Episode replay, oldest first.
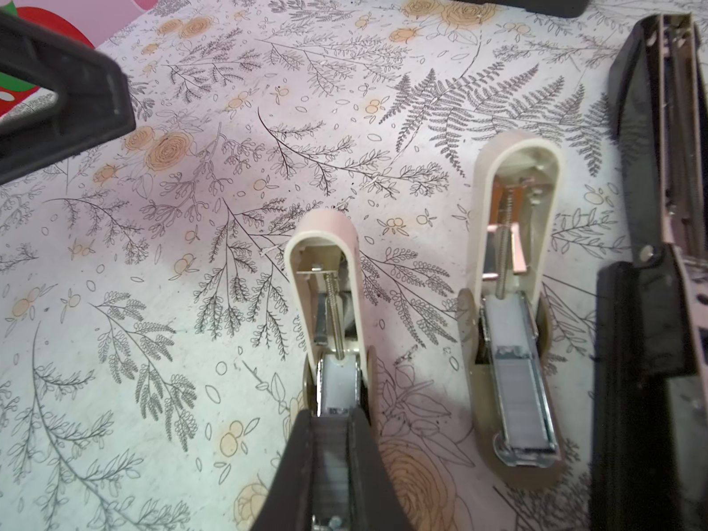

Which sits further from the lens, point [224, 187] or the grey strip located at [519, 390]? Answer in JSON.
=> {"estimate": "point [224, 187]"}
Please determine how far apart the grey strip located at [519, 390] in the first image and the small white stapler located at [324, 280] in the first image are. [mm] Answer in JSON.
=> {"estimate_mm": 79}
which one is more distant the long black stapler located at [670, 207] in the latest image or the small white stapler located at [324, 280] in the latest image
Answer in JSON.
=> {"estimate": "long black stapler"}
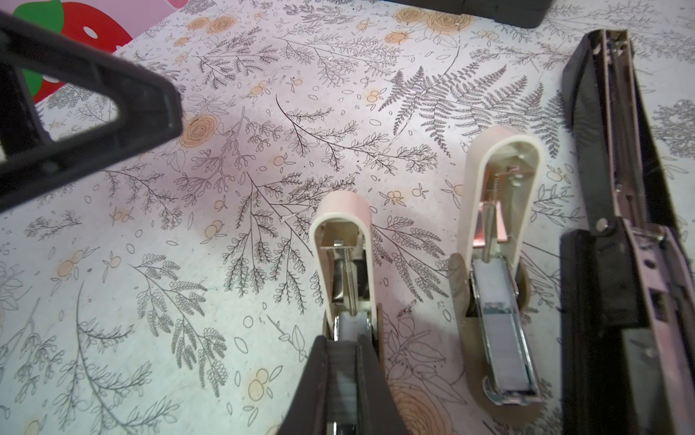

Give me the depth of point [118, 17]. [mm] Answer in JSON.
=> {"estimate_mm": 367}
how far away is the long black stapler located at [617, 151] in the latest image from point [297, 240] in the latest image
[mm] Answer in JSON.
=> {"estimate_mm": 180}
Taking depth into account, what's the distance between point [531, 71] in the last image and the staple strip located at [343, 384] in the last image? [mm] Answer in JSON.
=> {"estimate_mm": 246}
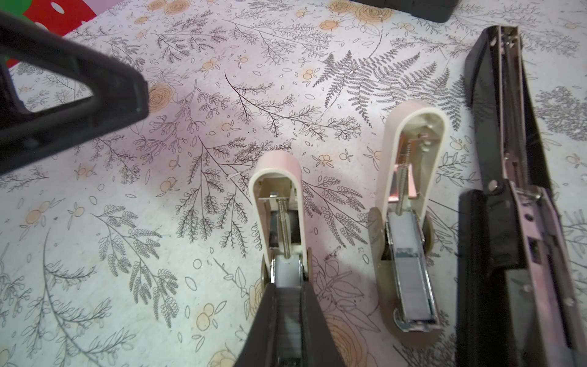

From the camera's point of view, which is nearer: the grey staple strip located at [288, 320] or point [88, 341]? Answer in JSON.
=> {"estimate": "grey staple strip located at [288, 320]"}
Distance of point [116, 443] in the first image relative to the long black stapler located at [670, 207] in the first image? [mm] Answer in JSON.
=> {"estimate_mm": 257}
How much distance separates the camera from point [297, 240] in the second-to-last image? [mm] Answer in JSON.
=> {"estimate_mm": 160}
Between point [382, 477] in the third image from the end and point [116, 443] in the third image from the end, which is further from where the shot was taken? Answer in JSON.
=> {"estimate": "point [116, 443] in the third image from the end"}
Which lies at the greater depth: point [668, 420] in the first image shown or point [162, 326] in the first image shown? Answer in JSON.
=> {"estimate": "point [162, 326] in the first image shown"}
